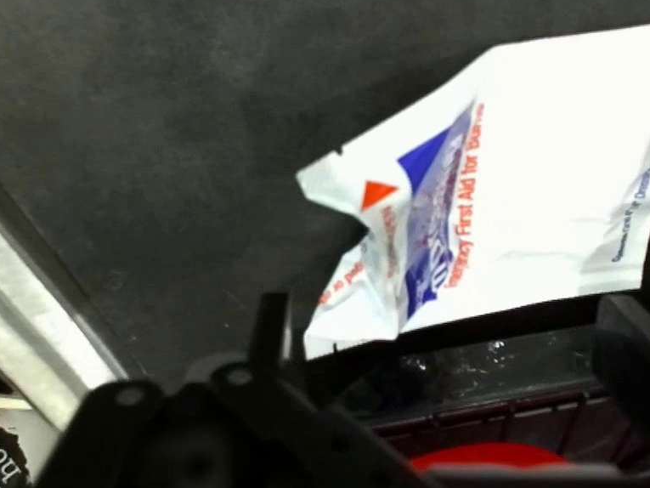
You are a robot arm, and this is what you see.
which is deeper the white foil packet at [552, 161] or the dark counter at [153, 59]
the white foil packet
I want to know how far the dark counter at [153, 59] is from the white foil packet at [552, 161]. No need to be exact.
13 centimetres
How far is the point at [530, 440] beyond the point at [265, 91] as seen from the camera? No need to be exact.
6 centimetres
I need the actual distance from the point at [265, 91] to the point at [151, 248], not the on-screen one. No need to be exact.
7 centimetres
